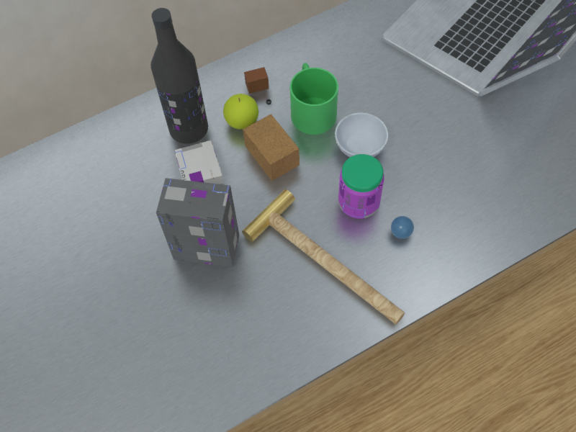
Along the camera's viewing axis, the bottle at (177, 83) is 1.25 m out.
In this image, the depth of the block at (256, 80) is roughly 1.43 m.
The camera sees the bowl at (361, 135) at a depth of 1.41 m.
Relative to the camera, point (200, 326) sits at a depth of 1.23 m.
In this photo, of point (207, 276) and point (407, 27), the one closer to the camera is point (207, 276).
